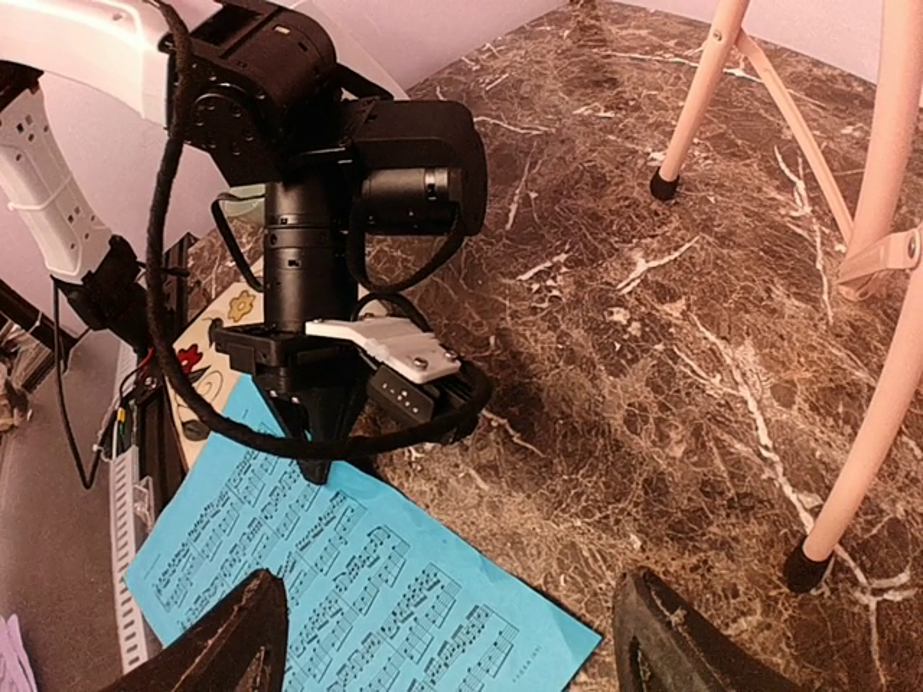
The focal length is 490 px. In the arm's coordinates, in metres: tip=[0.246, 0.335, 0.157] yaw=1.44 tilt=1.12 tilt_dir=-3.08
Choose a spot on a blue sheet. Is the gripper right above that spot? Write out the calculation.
Blue sheet: at (398, 606)
Going straight down, the gripper lands at: (568, 629)
Error right in the picture ≈ -0.091 m
Error up in the picture ≈ 0.017 m
Picture right, in the arm's axes = (cos(yaw), sin(yaw)) = (cos(1.44), sin(1.44)) = (0.130, 0.991)
Picture up, in the arm's axes = (-sin(yaw), cos(yaw)) = (-0.991, 0.130)
Move = error right * picture right + error up * picture up = -0.091 * (0.130, 0.991) + 0.017 * (-0.991, 0.130) = (-0.029, -0.088) m
New position = tip + move = (0.246, 0.335) + (-0.029, -0.088) = (0.217, 0.247) m
Length of the move = sqrt((-0.029)^2 + (-0.088)^2) = 0.093 m
Lined up (within 0.02 m)? 0.093 >= 0.02, so no
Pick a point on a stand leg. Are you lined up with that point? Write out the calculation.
Stand leg: at (697, 104)
Going straight down, the gripper lands at: (568, 629)
Error right in the picture ≈ 0.128 m
Error up in the picture ≈ 0.227 m
Picture right, in the arm's axes = (cos(yaw), sin(yaw)) = (cos(1.44), sin(1.44)) = (0.130, 0.991)
Picture up, in the arm's axes = (-sin(yaw), cos(yaw)) = (-0.991, 0.130)
Move = error right * picture right + error up * picture up = 0.128 * (0.130, 0.991) + 0.227 * (-0.991, 0.130) = (-0.208, 0.156) m
New position = tip + move = (0.246, 0.335) + (-0.208, 0.156) = (0.038, 0.491) m
Length of the move = sqrt((-0.208)^2 + 0.156^2) = 0.260 m
Lined up (within 0.02 m)? 0.260 >= 0.02, so no
